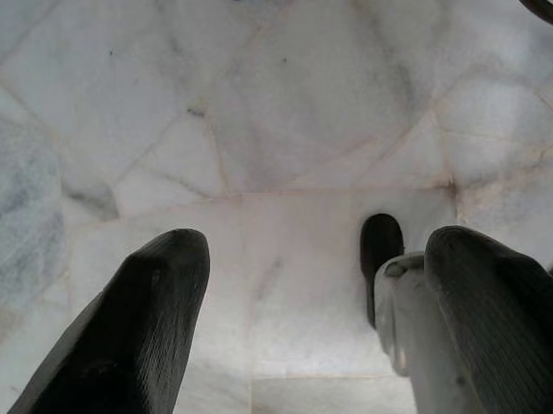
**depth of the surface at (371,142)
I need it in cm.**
66.3 centimetres or so.

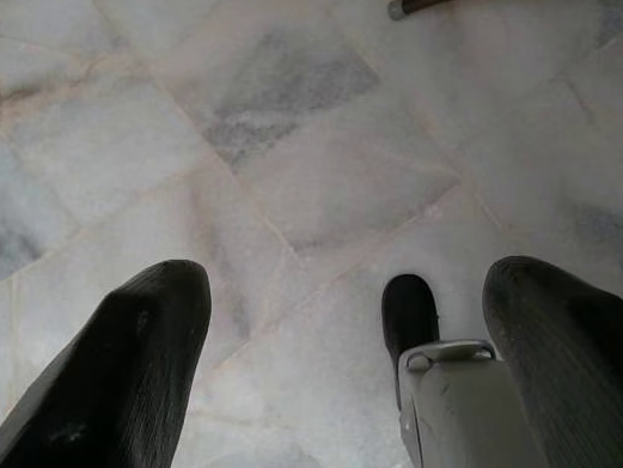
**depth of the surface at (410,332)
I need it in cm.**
60.4 centimetres or so.

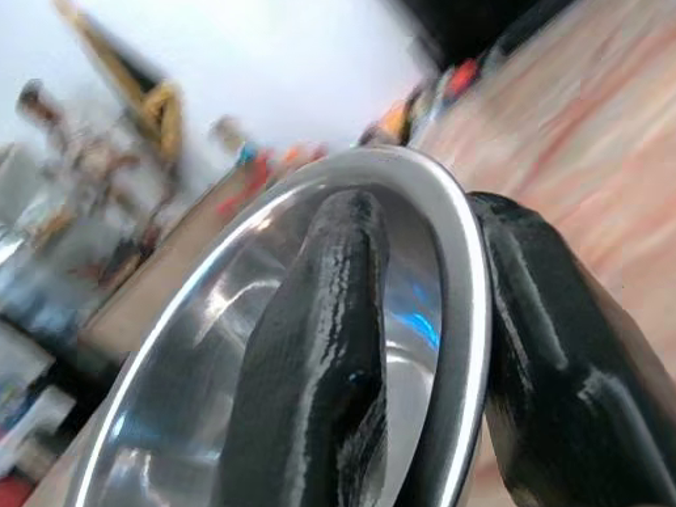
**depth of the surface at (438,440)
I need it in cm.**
6.3 centimetres or so.

